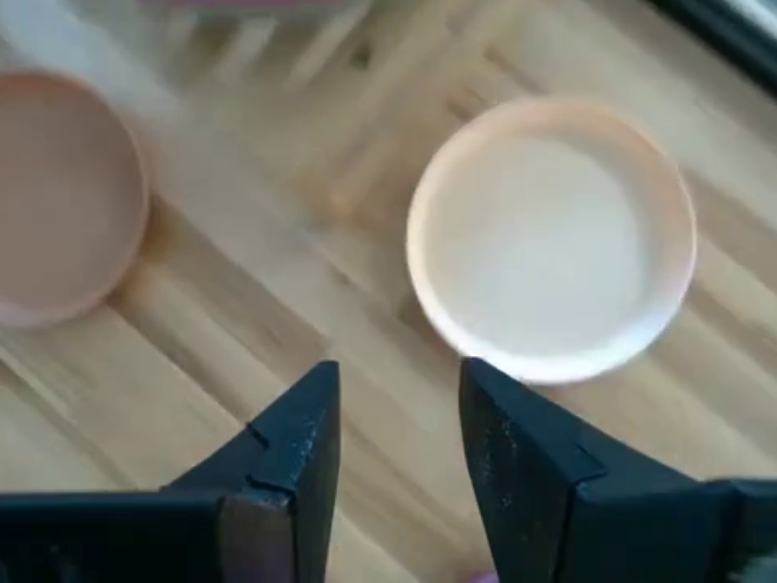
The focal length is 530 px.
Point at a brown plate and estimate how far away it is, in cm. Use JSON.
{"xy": [26, 180], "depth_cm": 39.6}
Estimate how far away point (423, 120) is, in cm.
36.9
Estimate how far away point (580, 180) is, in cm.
36.1
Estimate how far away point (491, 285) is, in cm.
36.6
